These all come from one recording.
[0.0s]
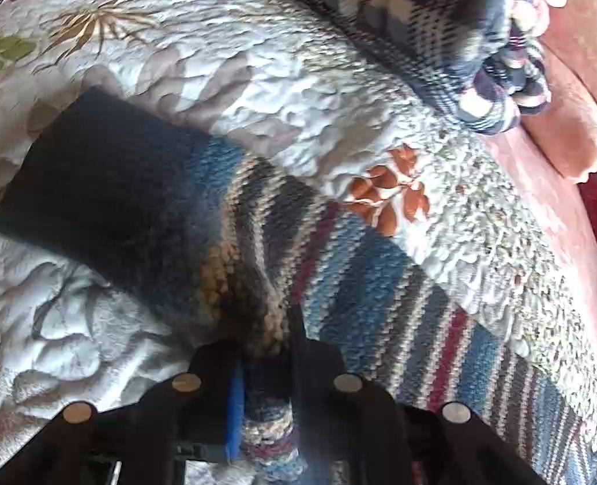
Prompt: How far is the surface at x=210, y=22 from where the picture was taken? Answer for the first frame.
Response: about 9.0 in

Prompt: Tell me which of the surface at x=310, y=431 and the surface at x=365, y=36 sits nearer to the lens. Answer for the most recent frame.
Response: the surface at x=310, y=431

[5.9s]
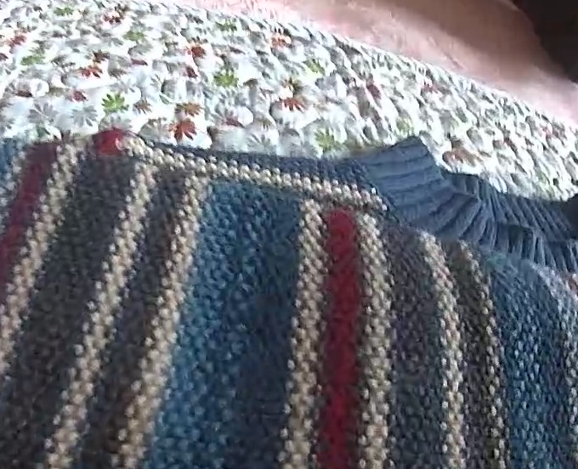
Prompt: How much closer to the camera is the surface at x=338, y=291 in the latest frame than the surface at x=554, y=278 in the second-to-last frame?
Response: 6.7 in

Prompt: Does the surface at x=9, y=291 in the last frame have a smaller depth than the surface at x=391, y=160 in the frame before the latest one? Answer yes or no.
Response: yes

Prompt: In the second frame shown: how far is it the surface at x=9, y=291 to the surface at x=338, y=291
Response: about 3.9 in

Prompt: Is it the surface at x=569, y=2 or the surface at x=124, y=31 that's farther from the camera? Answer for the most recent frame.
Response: the surface at x=569, y=2

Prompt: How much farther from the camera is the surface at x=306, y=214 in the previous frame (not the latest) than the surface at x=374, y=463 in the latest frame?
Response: 2.1 in

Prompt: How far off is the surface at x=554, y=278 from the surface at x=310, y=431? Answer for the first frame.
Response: about 15.5 in

